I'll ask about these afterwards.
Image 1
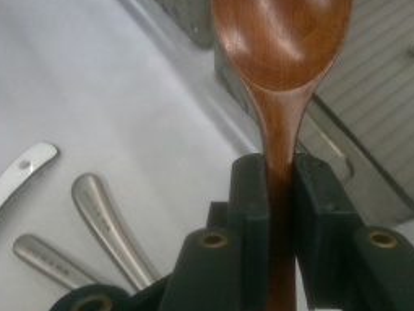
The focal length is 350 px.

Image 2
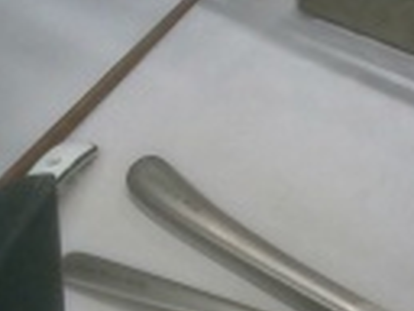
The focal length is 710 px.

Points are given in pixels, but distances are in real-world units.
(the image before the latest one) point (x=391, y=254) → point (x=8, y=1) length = 31 centimeters.
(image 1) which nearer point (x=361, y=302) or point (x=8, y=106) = Point (x=361, y=302).
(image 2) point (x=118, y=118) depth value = 30 centimeters.
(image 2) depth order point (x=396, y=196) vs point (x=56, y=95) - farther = Point (x=56, y=95).
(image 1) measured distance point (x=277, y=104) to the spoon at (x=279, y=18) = 2 centimeters.
